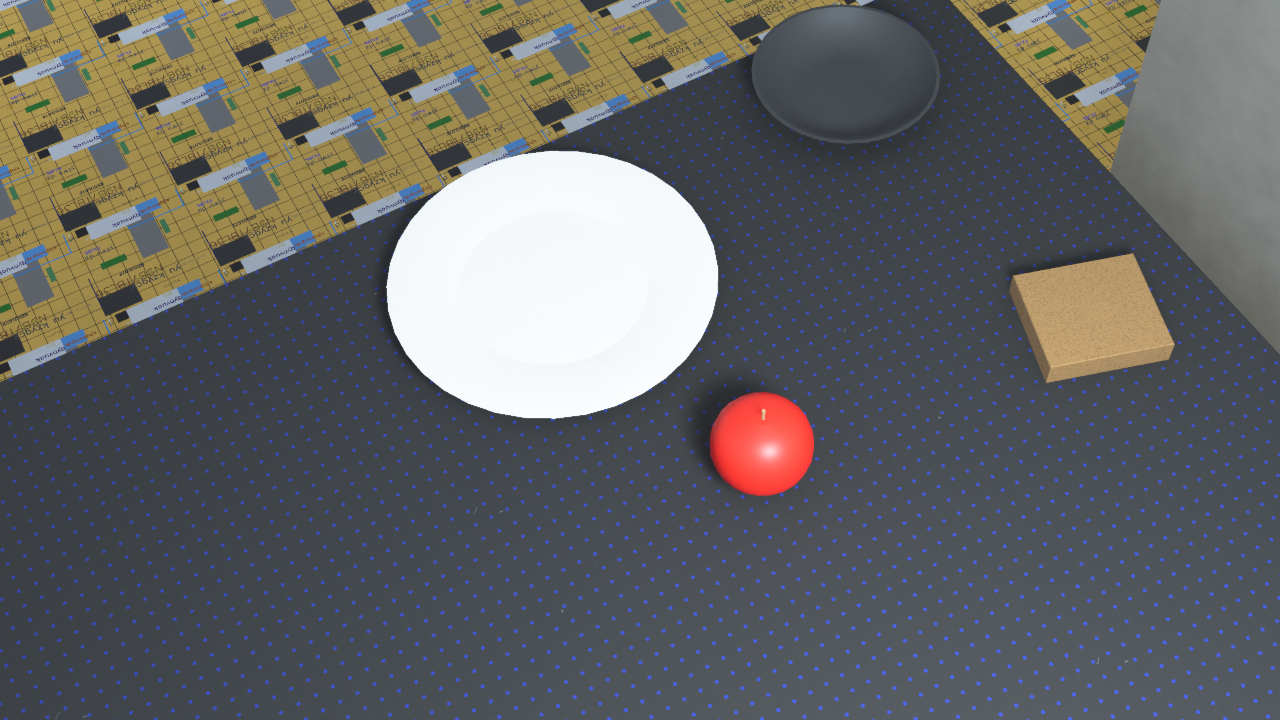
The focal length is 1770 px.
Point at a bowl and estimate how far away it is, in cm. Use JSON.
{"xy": [845, 74], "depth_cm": 147.6}
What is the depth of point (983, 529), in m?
1.239
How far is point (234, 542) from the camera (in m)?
1.250
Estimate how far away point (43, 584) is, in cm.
123.6
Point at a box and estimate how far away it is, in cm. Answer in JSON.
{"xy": [1090, 317], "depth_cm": 131.0}
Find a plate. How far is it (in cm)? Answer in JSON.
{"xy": [552, 284], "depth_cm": 136.3}
